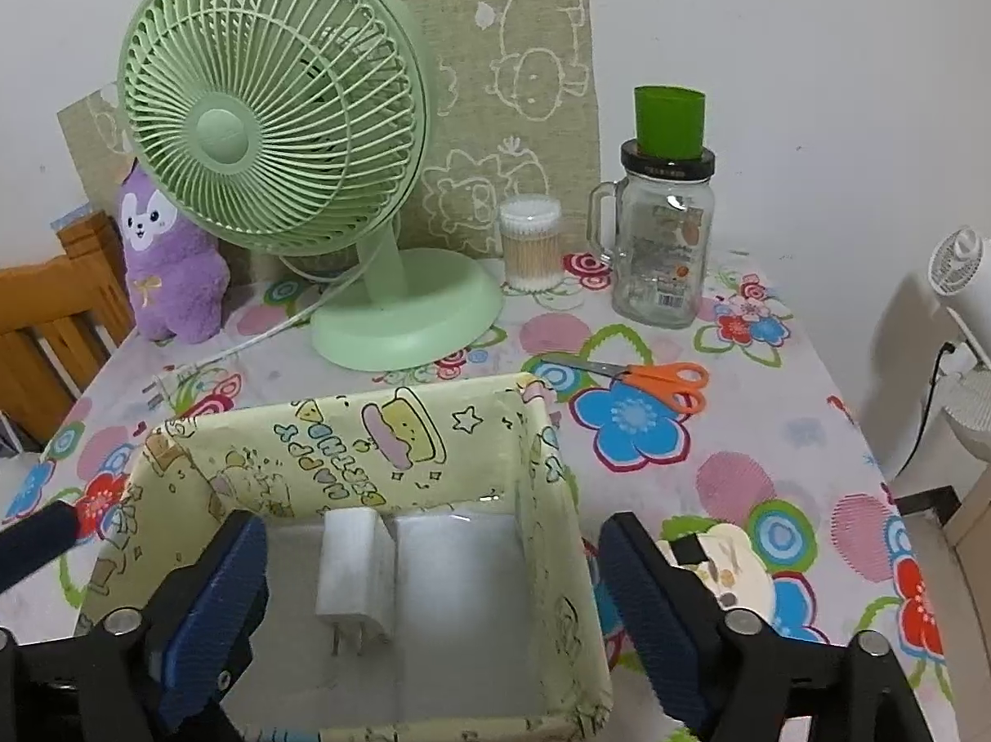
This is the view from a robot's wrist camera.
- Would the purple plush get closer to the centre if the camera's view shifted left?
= yes
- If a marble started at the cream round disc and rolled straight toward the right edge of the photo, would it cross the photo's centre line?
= no
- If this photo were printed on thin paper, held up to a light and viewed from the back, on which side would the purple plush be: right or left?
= right
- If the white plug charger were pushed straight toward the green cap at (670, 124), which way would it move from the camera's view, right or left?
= right
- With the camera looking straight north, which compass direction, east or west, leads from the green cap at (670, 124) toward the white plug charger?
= west
